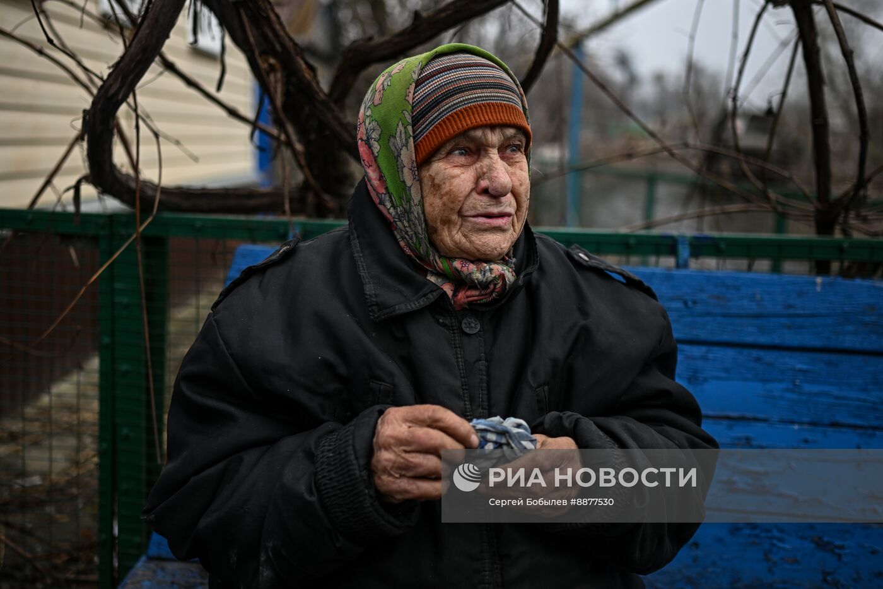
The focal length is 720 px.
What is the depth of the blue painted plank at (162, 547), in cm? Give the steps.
Edges: (146, 555), (173, 555)
Actual size ≈ 9.5 cm
Size in the image = 173 - 146 = 27 px
Depth = focal length × actual size / size in the image = 720 × 9.5 / 27 = 253.3 cm
